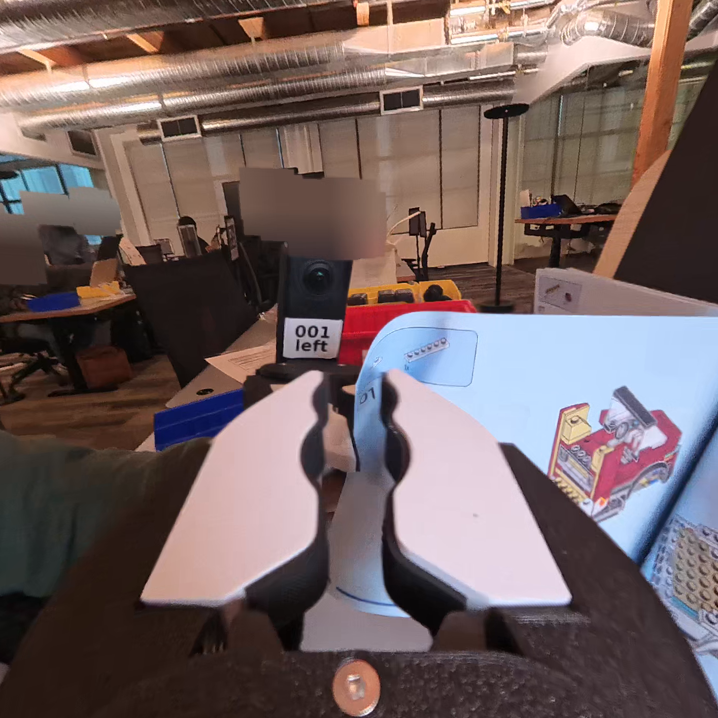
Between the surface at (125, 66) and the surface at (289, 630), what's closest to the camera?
The surface at (289, 630)
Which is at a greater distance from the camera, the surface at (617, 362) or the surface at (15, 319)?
The surface at (15, 319)
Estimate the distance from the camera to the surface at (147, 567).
64 mm
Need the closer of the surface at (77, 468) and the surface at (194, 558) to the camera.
The surface at (194, 558)
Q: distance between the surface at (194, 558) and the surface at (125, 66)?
6623 mm
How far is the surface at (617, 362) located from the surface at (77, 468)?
454 mm
